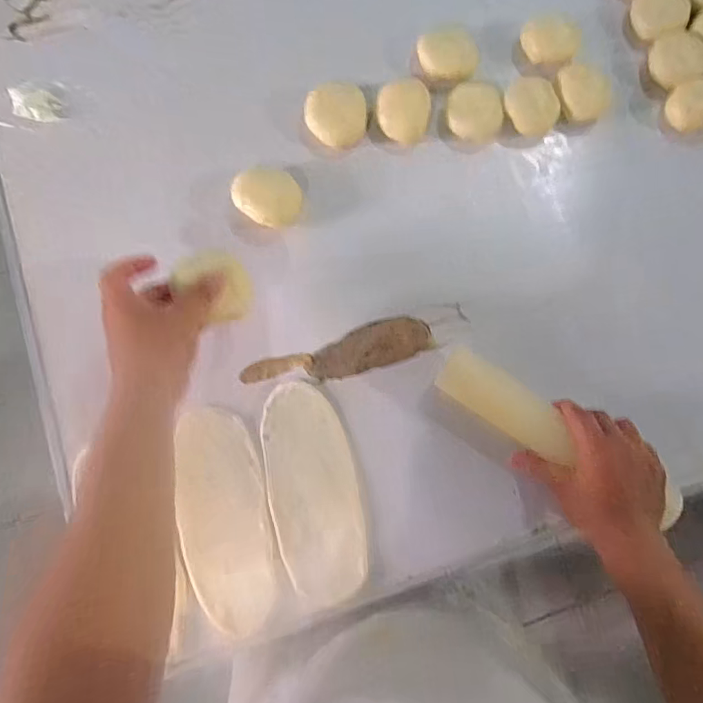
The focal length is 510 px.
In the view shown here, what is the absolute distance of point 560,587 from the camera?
0.45m

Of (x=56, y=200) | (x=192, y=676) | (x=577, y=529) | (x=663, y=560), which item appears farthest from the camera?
(x=56, y=200)

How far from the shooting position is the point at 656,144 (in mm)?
570

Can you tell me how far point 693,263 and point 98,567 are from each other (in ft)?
2.19

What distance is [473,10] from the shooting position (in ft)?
1.97

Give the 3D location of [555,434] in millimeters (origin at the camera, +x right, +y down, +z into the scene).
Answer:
(199, 81, 473)

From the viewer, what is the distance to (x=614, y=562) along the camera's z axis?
1.402 ft

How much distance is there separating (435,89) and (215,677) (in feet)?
2.19

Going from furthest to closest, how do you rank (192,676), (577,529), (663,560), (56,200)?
(56,200) > (192,676) > (577,529) > (663,560)

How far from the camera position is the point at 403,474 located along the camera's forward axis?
517 mm

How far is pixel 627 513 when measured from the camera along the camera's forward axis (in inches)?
16.96

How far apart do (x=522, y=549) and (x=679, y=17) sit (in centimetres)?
63.9

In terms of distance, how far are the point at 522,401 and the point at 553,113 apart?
0.33 m

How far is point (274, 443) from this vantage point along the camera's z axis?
1.721ft

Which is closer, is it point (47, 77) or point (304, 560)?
point (304, 560)

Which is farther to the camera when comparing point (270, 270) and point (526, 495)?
point (270, 270)

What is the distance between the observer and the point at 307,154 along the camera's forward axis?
56.2cm

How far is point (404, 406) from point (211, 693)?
32.8 cm

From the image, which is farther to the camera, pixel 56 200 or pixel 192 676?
pixel 56 200

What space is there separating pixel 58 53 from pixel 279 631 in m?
0.66

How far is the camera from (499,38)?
23.27 inches

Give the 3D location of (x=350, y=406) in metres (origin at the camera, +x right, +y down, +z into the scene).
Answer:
(0.002, 0.058, 0.530)

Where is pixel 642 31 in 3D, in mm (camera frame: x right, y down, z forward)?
(352, -384, 571)
